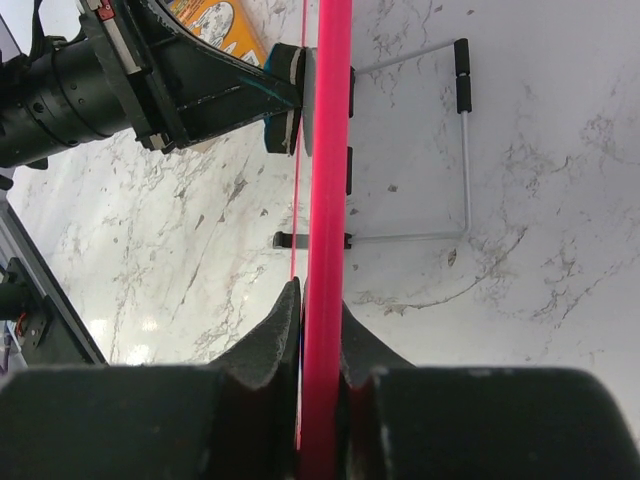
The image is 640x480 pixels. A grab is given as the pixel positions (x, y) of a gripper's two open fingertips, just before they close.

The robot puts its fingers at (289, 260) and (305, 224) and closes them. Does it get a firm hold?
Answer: Yes

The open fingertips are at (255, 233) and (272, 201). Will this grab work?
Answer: No

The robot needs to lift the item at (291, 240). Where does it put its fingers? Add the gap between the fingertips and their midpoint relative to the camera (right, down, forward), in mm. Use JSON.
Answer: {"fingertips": [[278, 264], [316, 219]], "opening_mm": 58, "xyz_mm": [-20, 2, 361]}

